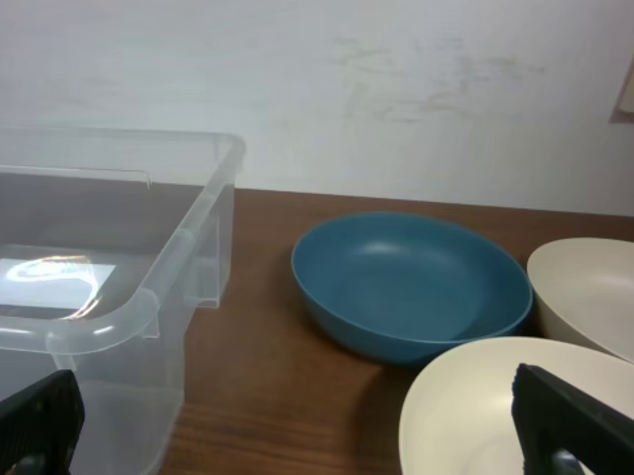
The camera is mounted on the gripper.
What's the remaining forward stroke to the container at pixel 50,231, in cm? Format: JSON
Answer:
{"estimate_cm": 34.3}
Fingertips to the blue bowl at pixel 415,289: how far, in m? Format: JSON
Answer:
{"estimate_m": 0.345}
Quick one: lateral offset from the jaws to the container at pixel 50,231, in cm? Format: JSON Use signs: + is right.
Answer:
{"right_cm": -25.5}
